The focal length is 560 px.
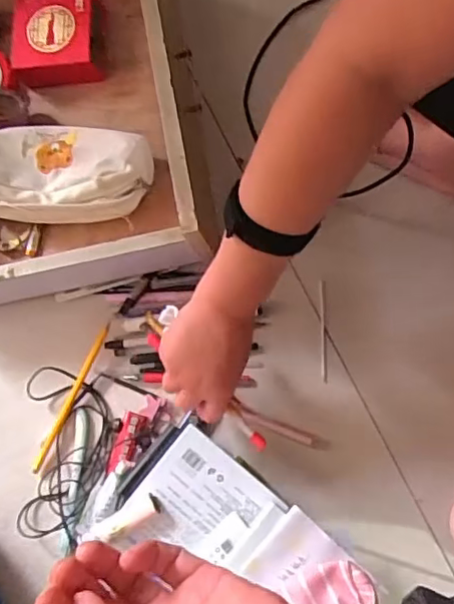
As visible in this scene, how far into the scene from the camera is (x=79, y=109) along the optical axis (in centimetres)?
66.1

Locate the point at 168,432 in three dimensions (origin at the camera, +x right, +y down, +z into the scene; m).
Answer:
(-0.059, 0.133, 0.576)

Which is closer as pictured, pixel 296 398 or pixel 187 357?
pixel 187 357

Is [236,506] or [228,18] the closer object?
[236,506]

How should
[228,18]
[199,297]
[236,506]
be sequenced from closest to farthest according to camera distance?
[199,297] → [236,506] → [228,18]

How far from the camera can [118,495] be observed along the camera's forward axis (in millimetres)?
555

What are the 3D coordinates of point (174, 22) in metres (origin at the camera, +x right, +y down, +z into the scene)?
(-0.066, -0.358, 0.717)

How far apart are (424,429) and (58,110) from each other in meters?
0.551

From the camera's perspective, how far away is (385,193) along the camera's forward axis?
632 mm

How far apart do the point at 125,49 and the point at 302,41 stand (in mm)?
209

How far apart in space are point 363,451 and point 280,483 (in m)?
0.095

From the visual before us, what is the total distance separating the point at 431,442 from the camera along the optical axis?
590mm

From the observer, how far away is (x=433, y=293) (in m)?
0.623

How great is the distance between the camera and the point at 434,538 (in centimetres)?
56.6

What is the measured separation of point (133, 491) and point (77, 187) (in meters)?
0.309

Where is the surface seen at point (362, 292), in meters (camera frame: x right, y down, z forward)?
(0.154, -0.010, 0.631)

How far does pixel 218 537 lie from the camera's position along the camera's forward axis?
1.732 ft

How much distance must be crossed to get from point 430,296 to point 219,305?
0.285 meters

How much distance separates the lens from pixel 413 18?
0.265 m

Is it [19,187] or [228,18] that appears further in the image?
[228,18]

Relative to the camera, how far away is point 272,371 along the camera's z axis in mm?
606

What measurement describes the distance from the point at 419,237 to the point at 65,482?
0.466 metres

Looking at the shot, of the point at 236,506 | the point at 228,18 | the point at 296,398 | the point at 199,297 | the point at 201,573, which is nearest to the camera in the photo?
the point at 201,573
